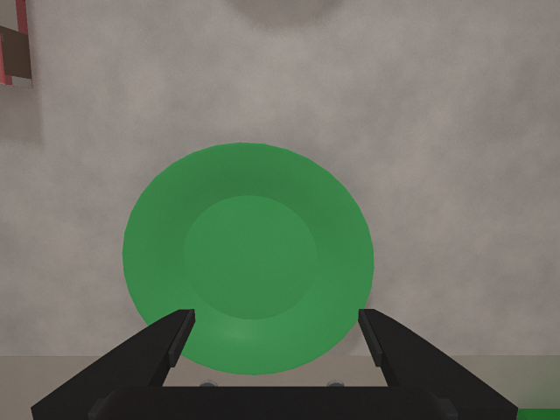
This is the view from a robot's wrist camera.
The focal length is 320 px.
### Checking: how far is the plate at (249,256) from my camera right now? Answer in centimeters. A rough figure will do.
28 centimeters

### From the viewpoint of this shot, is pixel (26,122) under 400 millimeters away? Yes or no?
yes

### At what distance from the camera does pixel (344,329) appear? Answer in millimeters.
277 millimeters

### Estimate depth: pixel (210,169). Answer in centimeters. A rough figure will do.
25 centimeters

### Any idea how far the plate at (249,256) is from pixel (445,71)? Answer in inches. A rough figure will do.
8 inches

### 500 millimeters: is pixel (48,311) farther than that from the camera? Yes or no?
no

